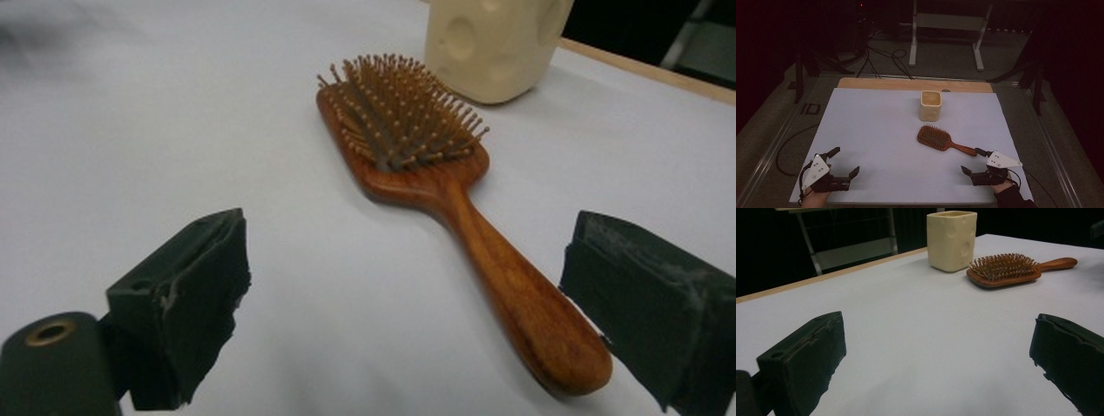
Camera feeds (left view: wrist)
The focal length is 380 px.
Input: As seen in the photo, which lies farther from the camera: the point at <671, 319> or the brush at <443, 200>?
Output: the brush at <443, 200>
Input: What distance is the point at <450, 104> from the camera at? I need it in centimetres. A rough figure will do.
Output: ~23 centimetres
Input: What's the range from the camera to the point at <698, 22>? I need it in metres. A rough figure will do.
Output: ~1.25 metres
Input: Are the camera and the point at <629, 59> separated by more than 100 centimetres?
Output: no
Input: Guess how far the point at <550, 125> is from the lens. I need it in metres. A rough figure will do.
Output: ~0.28 metres
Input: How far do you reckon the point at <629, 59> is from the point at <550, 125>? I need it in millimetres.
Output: ~247 millimetres
